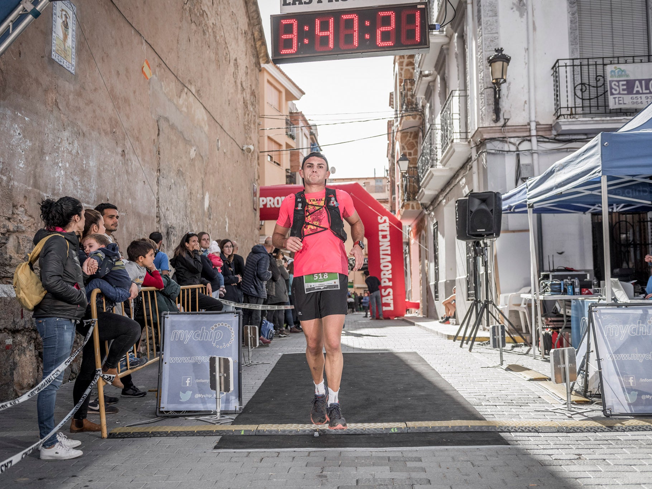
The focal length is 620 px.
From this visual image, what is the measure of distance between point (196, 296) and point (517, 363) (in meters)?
4.38

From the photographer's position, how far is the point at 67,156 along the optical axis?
25.2ft

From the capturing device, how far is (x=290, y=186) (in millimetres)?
22278

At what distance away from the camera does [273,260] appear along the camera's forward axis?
12.6m

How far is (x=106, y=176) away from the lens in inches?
349

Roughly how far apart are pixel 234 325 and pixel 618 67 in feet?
33.4

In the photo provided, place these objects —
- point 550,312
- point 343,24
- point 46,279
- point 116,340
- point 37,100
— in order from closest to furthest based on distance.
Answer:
point 46,279
point 116,340
point 37,100
point 343,24
point 550,312

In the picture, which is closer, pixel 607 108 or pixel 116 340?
pixel 116 340

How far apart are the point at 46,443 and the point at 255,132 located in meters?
19.5

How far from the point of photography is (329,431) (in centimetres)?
463

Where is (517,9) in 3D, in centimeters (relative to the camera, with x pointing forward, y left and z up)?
(1241, -382, 470)

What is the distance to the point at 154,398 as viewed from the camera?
625cm

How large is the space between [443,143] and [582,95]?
451 cm

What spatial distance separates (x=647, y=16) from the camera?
41.8 ft

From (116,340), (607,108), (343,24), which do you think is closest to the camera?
(116,340)

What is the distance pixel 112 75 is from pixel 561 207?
737 centimetres

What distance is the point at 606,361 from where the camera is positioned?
508cm

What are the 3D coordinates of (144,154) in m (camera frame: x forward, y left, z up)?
(10.58, 3.13, 1.54)

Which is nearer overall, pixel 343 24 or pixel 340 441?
pixel 340 441

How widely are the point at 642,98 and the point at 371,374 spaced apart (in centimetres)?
834

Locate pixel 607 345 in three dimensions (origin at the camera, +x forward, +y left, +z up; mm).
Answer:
(5127, -2315, -835)

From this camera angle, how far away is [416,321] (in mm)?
18503

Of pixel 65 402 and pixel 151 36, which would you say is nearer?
pixel 65 402
